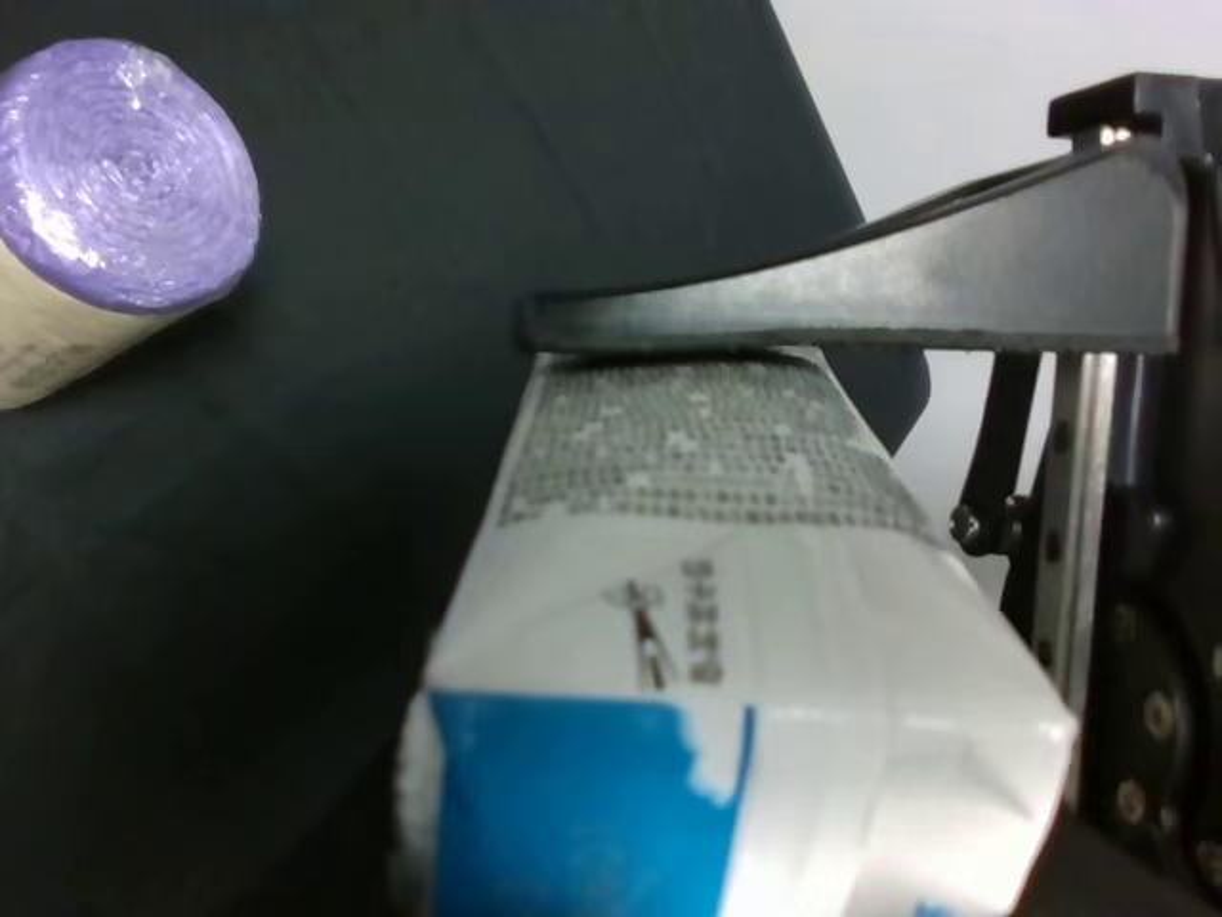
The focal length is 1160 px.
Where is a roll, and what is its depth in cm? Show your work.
Position in the image: (128, 186)
Endpoints: (129, 42), (129, 344)
Apparent span = 344 − 42 = 302 px
Actual span ≈ 6.6 cm
Depth = focal length × actual span ÷ apparent span = 1160 × 6.6 ÷ 302 = 25.4 cm
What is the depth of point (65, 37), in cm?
34.7
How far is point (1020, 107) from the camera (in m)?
0.65
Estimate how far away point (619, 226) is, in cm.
54.7
